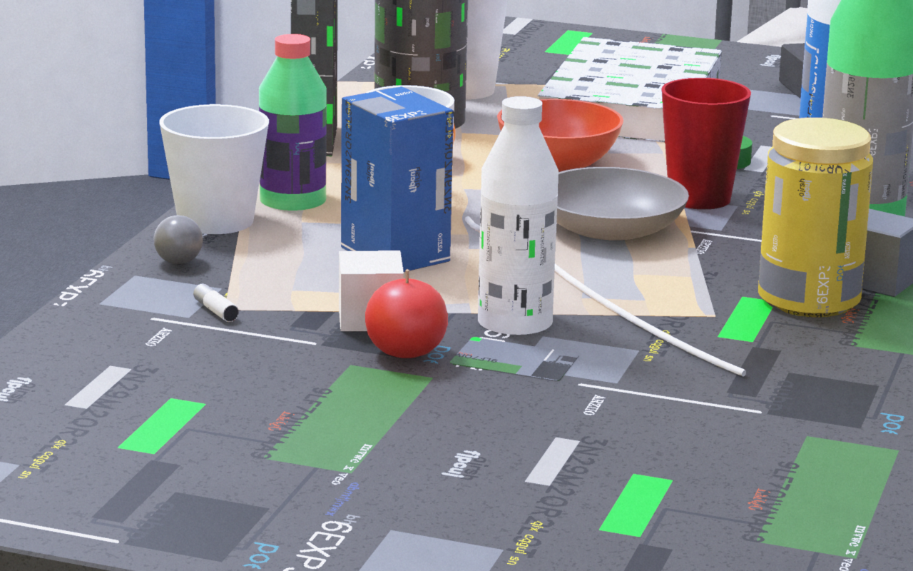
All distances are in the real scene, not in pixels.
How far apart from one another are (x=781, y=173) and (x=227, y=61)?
2965 mm

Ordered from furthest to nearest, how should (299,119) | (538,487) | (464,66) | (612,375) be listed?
(464,66)
(299,119)
(612,375)
(538,487)

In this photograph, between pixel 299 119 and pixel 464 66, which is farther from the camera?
pixel 464 66

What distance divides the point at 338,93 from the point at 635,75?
29.4cm

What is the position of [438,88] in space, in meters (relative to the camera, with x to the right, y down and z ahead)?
(-0.017, -0.185, 2.355)

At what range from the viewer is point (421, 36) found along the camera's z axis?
2.332m

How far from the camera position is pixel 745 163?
2297 mm

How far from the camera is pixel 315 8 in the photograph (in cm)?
224.7

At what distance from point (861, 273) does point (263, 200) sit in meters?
0.532

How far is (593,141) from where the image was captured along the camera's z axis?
223.9 cm

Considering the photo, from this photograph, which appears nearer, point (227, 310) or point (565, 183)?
point (227, 310)

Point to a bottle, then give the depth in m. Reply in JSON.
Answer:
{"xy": [518, 225], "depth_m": 1.887}

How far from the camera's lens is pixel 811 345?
1914mm

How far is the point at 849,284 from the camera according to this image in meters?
1.960

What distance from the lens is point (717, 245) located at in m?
2.110

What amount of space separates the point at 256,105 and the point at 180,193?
9.071 ft

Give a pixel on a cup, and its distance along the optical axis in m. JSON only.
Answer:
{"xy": [704, 137], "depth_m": 2.156}

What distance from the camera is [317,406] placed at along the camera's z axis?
5.877 ft

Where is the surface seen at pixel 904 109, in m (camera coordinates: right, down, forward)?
(0.370, -0.146, 2.072)
